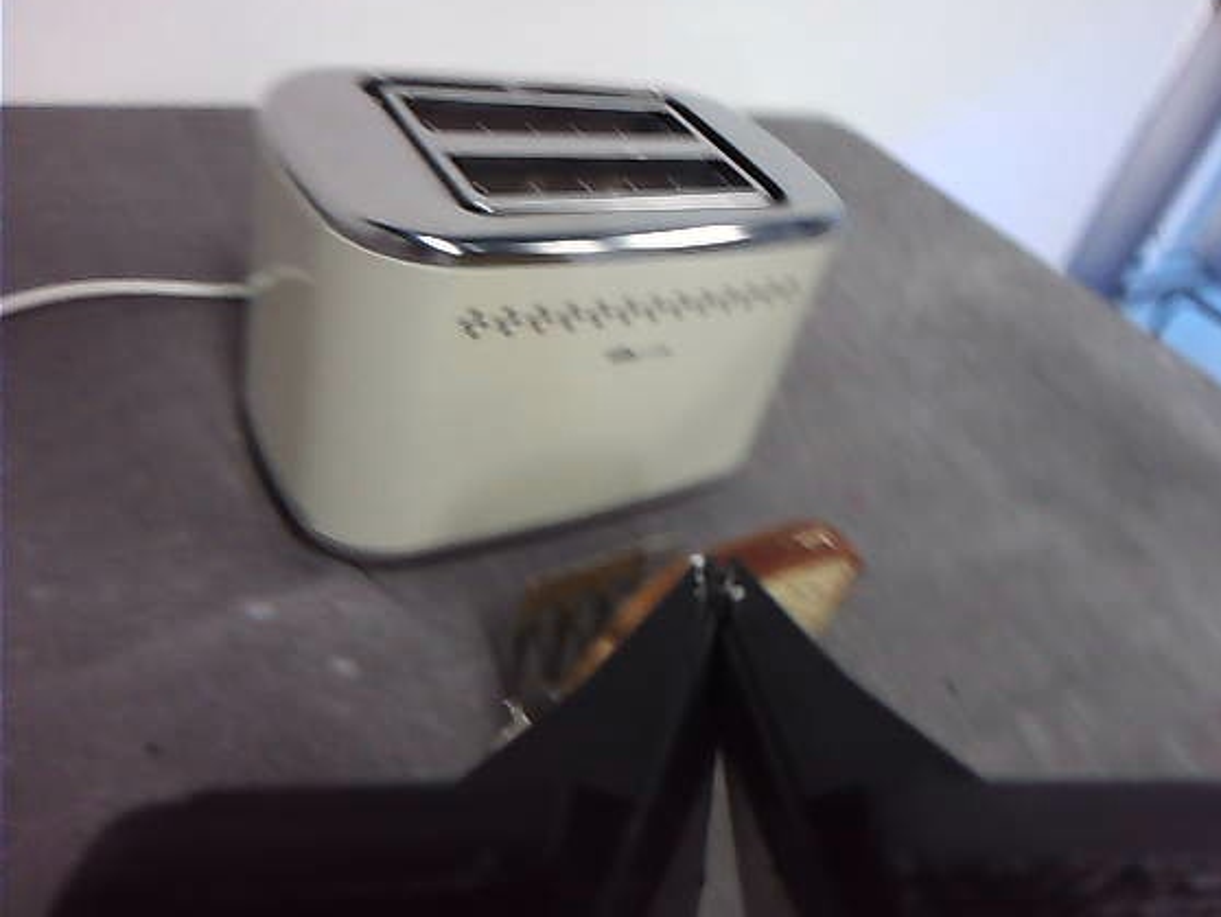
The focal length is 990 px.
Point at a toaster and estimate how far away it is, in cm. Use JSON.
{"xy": [532, 294], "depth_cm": 37.4}
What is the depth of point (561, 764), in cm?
8.2
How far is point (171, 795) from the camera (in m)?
0.347
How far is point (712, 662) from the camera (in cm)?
11.0
